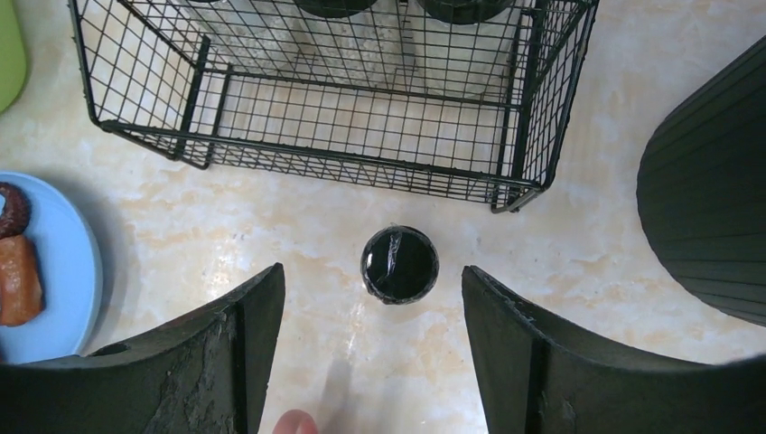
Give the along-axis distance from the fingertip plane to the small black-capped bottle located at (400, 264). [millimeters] roughly 33 millimeters
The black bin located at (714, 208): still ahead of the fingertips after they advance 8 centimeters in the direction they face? no
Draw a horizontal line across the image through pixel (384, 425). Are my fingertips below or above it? above
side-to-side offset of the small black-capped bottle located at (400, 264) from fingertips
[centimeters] 1.3 centimeters to the right
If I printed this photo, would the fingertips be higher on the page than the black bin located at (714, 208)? no
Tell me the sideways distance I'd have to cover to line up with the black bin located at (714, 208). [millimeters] 184 millimeters to the right
